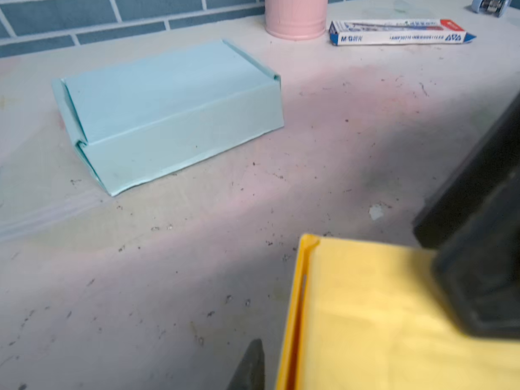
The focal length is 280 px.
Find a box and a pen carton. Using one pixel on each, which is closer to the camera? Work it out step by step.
Box: at (160, 112), depth ≈ 20.6 cm
Pen carton: at (418, 31), depth ≈ 39.7 cm
Comparison: 20.6 < 39.7
Answer: box
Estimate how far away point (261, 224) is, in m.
0.192
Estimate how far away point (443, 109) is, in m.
0.294
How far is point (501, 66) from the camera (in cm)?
36.4
